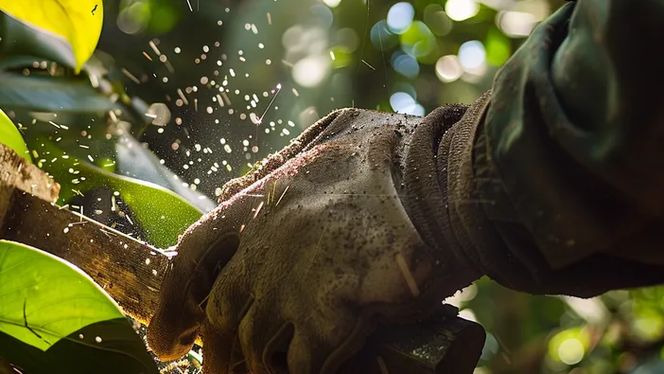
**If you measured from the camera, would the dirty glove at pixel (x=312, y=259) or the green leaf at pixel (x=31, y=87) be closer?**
dirty glove

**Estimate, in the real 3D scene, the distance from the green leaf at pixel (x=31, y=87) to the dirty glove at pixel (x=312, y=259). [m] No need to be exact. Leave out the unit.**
0.33

